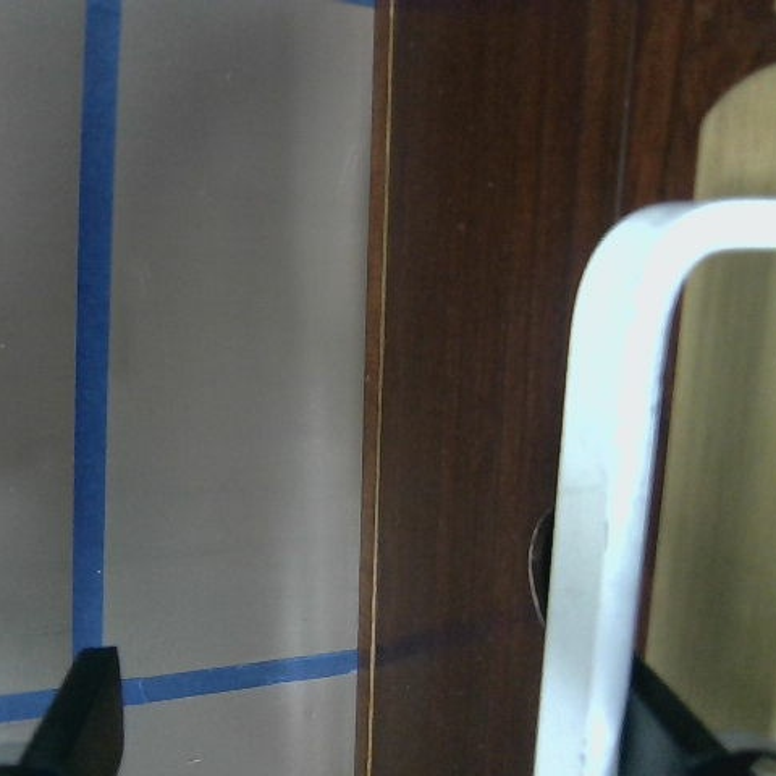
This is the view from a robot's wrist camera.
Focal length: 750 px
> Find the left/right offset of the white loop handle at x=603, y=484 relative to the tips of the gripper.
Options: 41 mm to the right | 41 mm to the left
41 mm to the right
